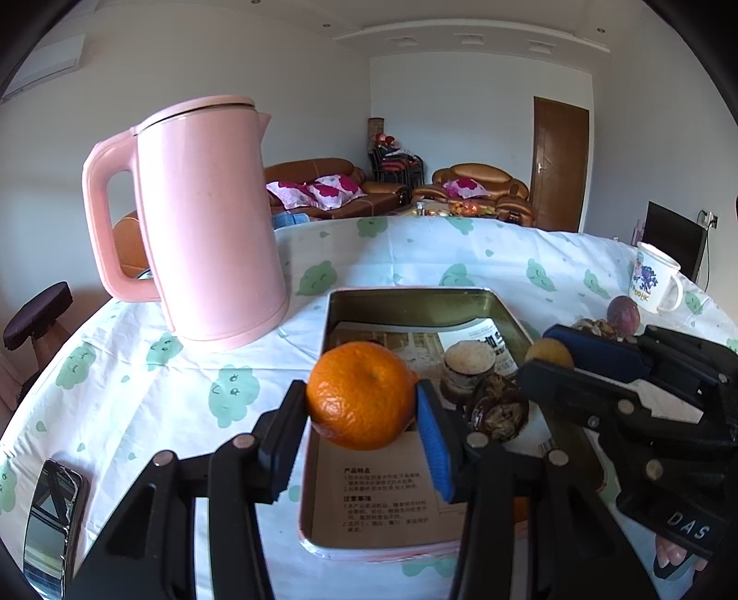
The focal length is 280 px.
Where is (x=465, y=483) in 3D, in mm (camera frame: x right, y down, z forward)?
(28, 45, 63)

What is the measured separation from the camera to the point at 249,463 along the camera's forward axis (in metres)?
0.07

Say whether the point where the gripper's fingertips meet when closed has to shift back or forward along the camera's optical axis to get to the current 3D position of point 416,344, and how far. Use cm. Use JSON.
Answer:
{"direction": "forward", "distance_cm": 11.6}

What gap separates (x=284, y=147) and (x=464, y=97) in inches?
108.16

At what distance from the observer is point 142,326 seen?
0.871 feet

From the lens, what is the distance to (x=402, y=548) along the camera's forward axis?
2.97 inches

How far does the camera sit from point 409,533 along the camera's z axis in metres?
0.11

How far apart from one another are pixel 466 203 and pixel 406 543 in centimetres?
233.9

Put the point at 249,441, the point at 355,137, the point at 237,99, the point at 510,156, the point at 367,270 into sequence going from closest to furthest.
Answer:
the point at 249,441 → the point at 237,99 → the point at 367,270 → the point at 510,156 → the point at 355,137

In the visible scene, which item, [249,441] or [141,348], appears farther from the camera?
[141,348]

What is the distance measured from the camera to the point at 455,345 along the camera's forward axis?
19.2 centimetres

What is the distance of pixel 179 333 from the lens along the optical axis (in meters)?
0.24

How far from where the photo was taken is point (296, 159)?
2.86m

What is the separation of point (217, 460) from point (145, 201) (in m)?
0.23

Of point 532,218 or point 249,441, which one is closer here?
point 249,441

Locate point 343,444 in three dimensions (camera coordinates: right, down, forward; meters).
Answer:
(-0.007, 0.049, 0.100)

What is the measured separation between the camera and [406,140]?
377.9 cm

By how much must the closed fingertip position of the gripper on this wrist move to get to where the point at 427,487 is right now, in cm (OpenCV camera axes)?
(3.8, 6.3, 0.6)

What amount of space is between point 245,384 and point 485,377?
178 mm

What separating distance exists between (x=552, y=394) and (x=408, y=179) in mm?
4105

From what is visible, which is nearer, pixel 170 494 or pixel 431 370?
pixel 170 494

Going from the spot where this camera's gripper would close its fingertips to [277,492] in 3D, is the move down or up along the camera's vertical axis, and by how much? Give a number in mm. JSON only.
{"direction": "down", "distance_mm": 17}

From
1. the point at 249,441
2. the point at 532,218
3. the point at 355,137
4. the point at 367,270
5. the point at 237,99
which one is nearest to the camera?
the point at 249,441

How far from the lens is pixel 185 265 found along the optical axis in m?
0.21

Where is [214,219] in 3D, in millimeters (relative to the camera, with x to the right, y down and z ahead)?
(-120, -79, 200)

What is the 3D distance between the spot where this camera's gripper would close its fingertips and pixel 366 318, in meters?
0.13

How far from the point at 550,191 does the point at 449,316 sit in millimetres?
4340
